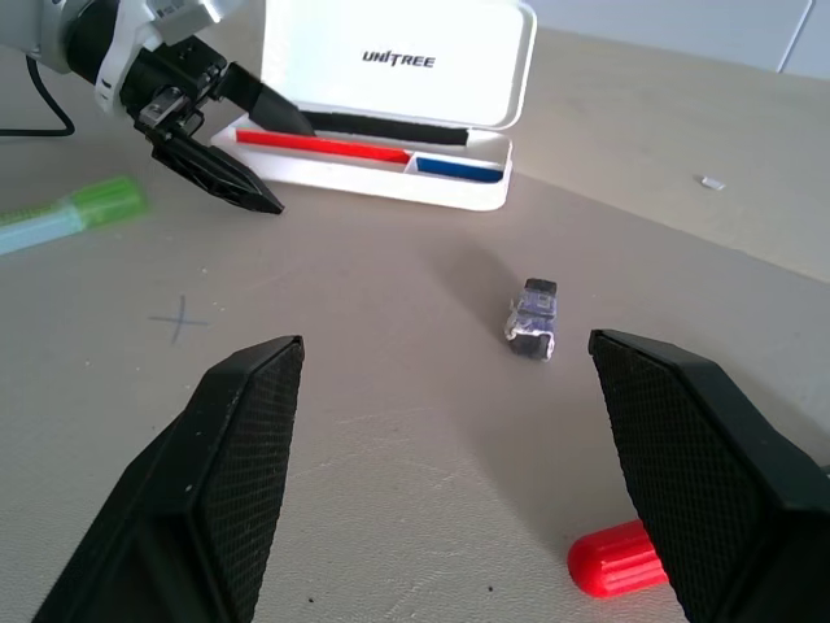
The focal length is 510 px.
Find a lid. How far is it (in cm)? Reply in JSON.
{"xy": [424, 61], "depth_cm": 36.7}
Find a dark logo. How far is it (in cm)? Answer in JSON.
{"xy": [370, 57], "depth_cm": 37.2}
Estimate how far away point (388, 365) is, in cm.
23.5
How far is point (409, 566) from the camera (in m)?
0.171
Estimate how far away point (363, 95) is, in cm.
37.8
